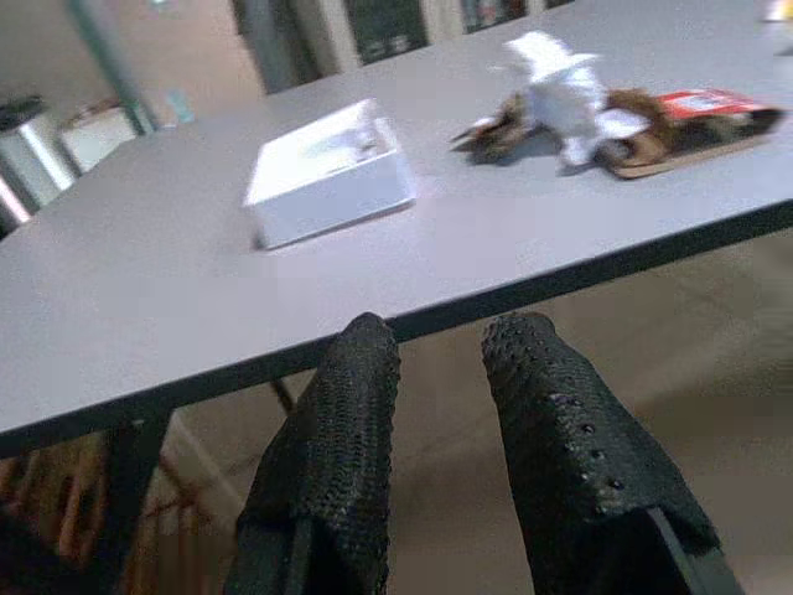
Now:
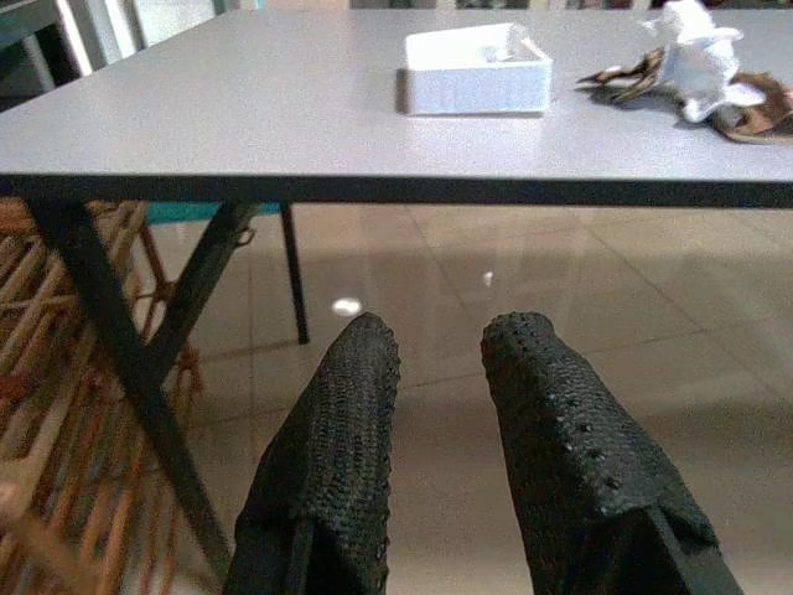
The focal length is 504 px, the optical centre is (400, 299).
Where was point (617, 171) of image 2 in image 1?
[496, 269]
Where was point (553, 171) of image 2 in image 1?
[421, 294]
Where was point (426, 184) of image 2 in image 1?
[281, 353]
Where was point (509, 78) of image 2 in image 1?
[364, 178]
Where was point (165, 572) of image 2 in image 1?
out of view
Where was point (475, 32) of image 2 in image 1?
[335, 119]
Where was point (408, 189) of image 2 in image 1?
[263, 363]
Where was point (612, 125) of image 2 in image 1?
[492, 195]
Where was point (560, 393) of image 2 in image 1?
on the gripper
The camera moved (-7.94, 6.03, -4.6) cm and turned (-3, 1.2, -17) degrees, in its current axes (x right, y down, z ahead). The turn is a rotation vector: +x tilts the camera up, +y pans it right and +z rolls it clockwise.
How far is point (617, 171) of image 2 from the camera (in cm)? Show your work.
Same point in image 1: (496, 269)
Lens distortion: small
With the camera's turn undone = (496, 269) rotated by (3, -1.2, 17) degrees = (494, 271)
Shift in x = 494 - 617 = -123 px
Pixels from centre = 494 - 400 = 94 px
Depth = (focal length × move right - pixels from centre × move ahead) / shift = (504 × (-7.94) - 94 × (-4.6)) / (-123) = (-4001.76 - (-432.4)) / (-123) = -3569.36 / (-123) = 29.0 cm
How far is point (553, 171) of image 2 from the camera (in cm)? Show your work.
Same point in image 1: (421, 294)
Lens distortion: small
With the camera's turn undone = (421, 294) rotated by (3, -1.2, 17) degrees = (415, 273)
Shift in x = 415 - 553 = -138 px
Pixels from centre = 415 - 400 = 15 px
Depth = (focal length × move right - pixels from centre × move ahead) / shift = (504 × (-7.94) - 15 × (-4.6)) / (-138) = (-4001.76 - (-69)) / (-138) = -3932.76 / (-138) = 28.5 cm
